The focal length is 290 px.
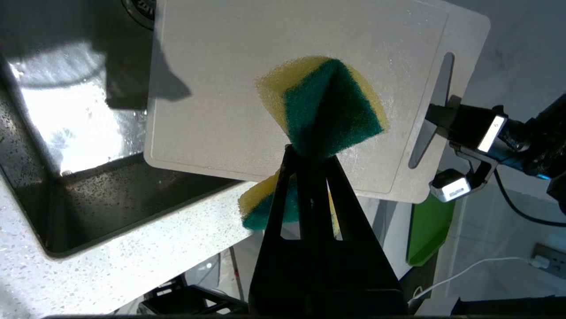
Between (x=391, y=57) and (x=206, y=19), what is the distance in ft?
0.698

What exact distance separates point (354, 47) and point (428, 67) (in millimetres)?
101

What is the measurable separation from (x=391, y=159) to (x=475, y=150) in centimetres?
9.6

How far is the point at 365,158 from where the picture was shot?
370 mm

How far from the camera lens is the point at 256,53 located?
0.309 m

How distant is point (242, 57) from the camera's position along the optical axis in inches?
12.12

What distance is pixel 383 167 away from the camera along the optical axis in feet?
1.247

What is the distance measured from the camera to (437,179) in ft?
1.319

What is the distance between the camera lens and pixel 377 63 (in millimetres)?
338

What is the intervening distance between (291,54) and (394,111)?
5.77 inches

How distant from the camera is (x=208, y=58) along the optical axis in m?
0.302

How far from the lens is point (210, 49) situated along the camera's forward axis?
30.0 centimetres

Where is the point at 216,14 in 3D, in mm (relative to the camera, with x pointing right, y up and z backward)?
(-69, 151, -291)

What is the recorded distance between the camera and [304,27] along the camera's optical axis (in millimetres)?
311

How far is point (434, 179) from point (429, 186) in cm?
1.2

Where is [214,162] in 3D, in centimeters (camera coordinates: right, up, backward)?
(-8.2, 0.0, -33.4)

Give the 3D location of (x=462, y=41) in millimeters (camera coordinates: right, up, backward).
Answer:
(219, 149, -350)

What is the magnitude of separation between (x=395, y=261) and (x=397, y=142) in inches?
23.75
